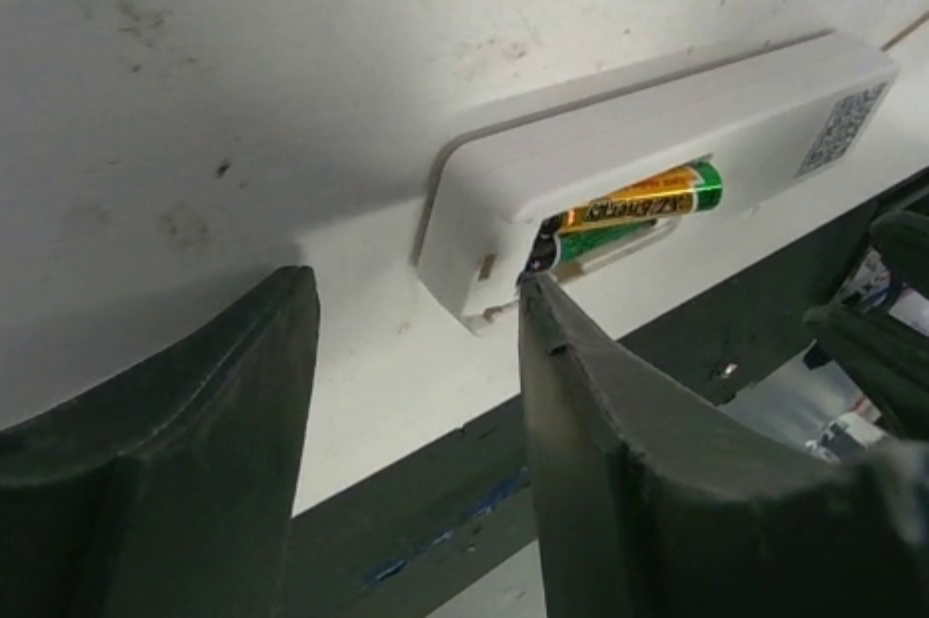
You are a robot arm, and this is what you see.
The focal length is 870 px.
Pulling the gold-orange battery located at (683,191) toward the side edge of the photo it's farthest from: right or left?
Left

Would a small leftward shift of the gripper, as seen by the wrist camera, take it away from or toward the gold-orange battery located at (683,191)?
Away from

